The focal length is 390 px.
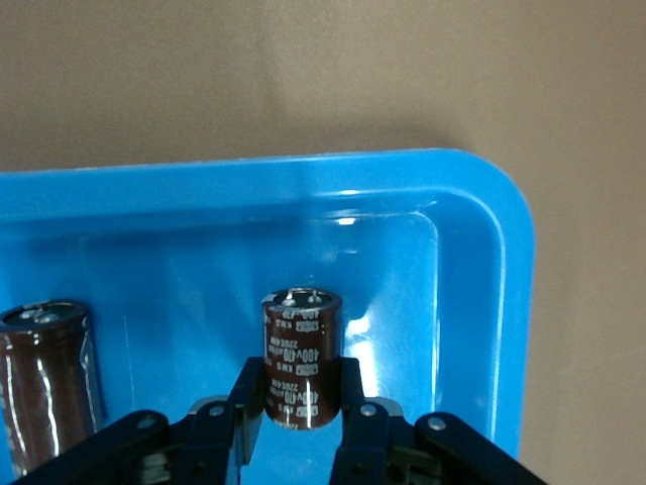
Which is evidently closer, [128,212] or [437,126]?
[128,212]

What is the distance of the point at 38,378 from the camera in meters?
0.134

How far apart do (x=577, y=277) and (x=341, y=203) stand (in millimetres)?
120

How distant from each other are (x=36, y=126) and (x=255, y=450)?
0.158 meters

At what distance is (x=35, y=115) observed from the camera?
0.453 feet

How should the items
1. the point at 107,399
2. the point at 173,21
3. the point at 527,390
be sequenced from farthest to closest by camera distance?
the point at 527,390, the point at 107,399, the point at 173,21

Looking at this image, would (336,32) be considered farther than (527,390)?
No

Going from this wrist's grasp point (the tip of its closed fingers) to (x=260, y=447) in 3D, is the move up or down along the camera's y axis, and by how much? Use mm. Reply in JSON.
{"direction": "down", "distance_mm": 29}

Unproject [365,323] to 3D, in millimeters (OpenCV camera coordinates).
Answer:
(17, 33, 166)

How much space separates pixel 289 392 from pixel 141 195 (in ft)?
0.264

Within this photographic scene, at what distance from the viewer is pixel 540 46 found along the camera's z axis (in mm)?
151

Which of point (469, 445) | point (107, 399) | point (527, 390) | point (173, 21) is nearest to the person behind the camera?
point (469, 445)

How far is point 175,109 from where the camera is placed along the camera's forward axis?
0.467 feet

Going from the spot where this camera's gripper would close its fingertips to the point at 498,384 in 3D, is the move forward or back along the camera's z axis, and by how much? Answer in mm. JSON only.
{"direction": "back", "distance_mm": 20}

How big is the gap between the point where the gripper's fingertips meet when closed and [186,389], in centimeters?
4.9

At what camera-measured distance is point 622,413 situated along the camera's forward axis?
0.643ft

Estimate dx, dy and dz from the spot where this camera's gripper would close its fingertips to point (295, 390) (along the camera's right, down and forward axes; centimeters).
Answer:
(0.0, -1.2, -2.9)

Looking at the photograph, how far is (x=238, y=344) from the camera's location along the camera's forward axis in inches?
6.42

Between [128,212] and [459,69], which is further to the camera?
[459,69]

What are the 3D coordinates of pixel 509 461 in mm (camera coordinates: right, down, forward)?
(45, 52, 94)

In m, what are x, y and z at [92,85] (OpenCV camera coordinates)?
(-0.083, -0.057, 0.138)

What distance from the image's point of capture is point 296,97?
14.6 cm

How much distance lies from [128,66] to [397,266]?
125 mm

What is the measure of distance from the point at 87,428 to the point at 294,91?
151 mm

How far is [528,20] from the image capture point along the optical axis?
148mm

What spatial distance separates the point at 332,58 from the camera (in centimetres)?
14.4

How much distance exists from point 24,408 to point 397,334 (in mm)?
141
